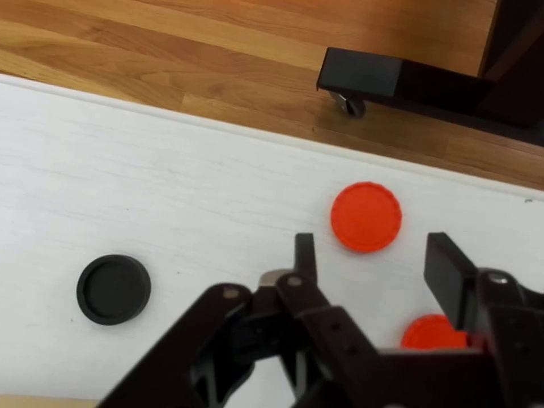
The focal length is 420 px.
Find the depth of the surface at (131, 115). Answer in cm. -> about 21 centimeters
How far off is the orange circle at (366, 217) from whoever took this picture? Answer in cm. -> about 18 centimeters
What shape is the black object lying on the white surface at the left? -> It is round, like a disc.
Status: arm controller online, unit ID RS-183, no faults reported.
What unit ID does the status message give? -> The unit ID is RS-183.
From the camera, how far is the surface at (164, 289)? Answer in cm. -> about 19 centimeters
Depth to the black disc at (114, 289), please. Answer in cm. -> about 19 centimeters
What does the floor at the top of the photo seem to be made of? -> It seems to be made of wood.
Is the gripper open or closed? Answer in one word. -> Open
